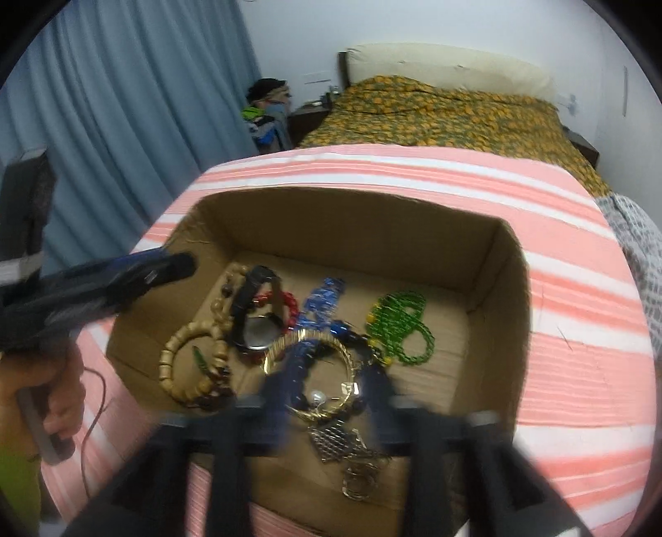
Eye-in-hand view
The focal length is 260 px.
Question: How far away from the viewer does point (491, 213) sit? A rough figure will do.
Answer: 27 centimetres.

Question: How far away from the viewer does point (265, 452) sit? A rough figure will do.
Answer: 7 centimetres.

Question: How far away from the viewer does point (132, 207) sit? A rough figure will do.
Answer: 103 centimetres.

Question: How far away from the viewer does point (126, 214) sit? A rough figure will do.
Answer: 100 centimetres.

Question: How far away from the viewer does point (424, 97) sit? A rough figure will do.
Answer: 126 centimetres.

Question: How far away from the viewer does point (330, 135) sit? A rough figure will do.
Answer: 124 centimetres.

